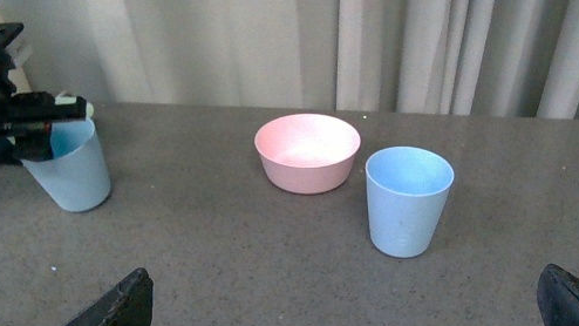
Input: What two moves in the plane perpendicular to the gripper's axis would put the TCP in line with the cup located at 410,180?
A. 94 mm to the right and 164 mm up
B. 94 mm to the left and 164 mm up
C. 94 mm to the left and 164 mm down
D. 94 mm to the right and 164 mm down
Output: D.
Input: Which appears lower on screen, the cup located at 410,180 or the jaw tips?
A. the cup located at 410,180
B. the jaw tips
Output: B.
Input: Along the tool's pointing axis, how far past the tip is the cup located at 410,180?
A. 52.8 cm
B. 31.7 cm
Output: B.
